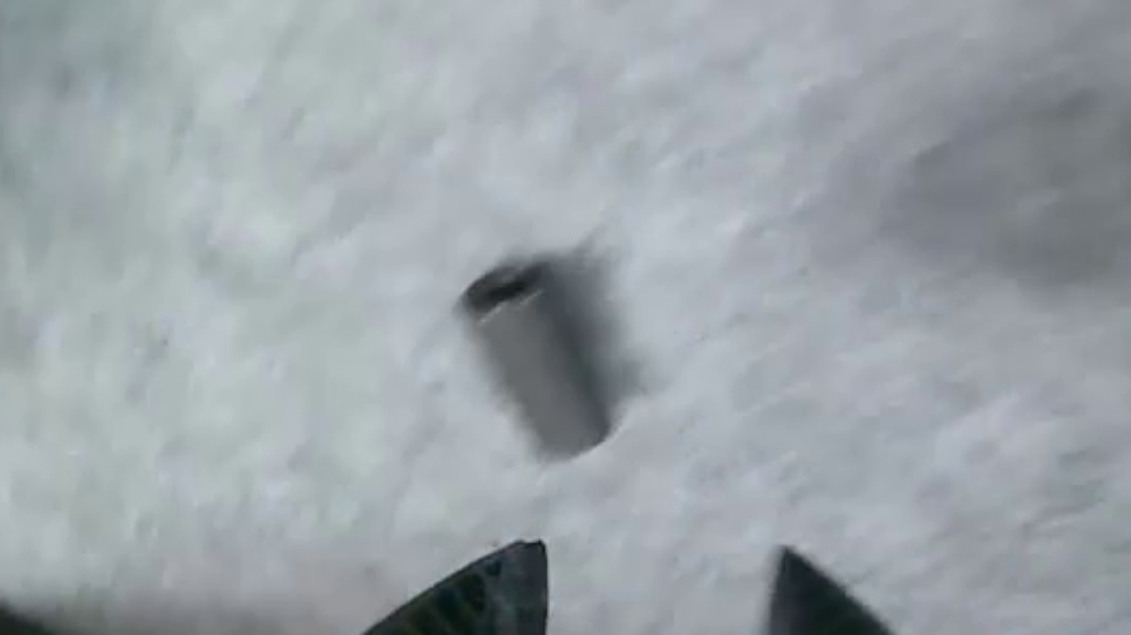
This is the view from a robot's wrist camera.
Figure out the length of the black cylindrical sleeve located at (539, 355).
~0.037 metres
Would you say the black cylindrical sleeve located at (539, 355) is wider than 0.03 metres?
no
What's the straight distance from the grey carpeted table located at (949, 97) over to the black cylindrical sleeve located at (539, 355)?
~0.079 metres
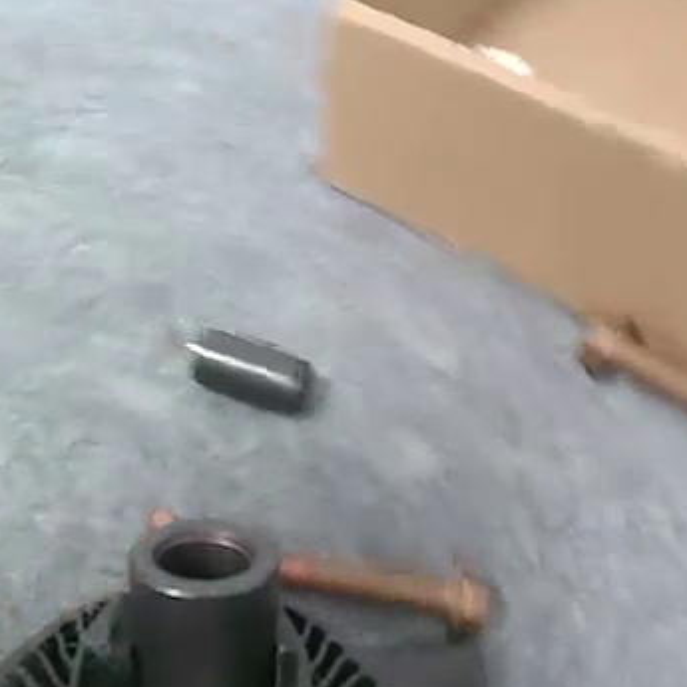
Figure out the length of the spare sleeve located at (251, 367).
~0.041 metres
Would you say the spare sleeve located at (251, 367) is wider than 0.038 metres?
no
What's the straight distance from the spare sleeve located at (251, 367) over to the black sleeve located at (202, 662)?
~0.164 metres
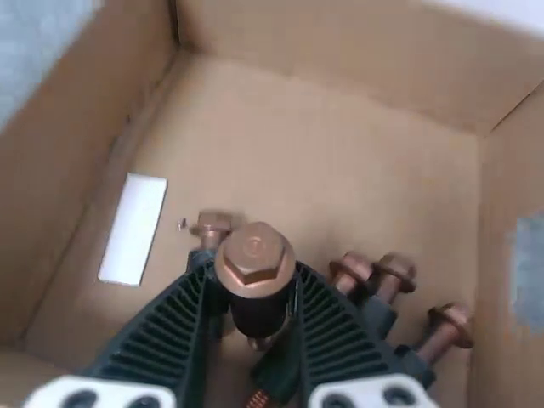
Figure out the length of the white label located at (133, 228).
~0.052 metres
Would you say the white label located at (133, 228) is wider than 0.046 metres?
no
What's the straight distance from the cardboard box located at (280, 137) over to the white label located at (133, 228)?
~0.089 metres
